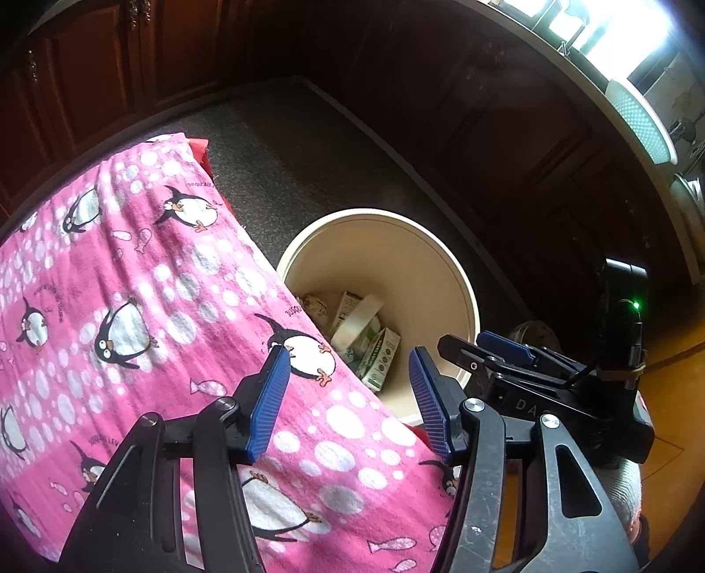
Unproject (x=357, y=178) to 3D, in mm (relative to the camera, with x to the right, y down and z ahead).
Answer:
(32, -423, 985)

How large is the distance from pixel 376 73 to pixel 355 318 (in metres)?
0.99

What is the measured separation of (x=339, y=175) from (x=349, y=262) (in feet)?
2.16

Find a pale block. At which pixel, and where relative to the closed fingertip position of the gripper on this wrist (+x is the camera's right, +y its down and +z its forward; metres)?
[359, 320], offset (0.019, 0.022, 0.356)

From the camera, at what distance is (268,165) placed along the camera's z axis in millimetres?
900

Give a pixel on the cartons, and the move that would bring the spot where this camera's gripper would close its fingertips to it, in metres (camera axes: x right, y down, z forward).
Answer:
(379, 357), offset (0.053, 0.085, 0.331)

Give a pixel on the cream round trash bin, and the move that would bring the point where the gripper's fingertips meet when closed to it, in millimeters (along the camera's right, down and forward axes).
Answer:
(467, 304), offset (165, -12, 222)

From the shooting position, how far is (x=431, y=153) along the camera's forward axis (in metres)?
0.91

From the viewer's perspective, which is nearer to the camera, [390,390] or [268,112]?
[390,390]

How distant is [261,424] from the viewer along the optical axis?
75 millimetres

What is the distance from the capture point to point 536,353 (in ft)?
0.63

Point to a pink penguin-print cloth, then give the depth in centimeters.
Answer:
(132,282), 15.0 centimeters

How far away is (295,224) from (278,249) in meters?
0.11

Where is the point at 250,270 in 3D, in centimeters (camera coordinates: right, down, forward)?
(-7.1, -1.3, 18.5)

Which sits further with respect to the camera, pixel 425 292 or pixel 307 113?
pixel 307 113

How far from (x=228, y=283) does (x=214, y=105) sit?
4.204 feet

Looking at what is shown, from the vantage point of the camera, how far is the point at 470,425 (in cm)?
6.9

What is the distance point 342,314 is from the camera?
19.62 inches

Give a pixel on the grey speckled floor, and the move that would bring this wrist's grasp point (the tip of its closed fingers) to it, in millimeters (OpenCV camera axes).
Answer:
(282, 154), offset (-256, -550, 806)

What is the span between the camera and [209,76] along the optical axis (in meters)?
0.79

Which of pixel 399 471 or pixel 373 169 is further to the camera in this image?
pixel 373 169

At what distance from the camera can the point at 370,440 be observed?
0.485ft
